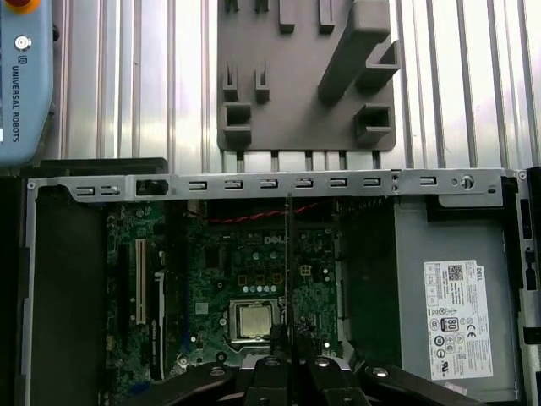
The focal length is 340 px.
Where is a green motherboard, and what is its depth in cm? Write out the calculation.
Pixel: (226, 289)
Opposite edges: (107, 303), (336, 303)
Apparent span = 336 - 107 = 229 px
True span ≈ 24.2 cm
Distance = focal length * true span / apparent span = 340 * 24.2 / 229 = 35.9 cm
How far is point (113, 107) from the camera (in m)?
0.379
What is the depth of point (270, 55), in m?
0.390
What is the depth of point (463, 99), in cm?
40.0
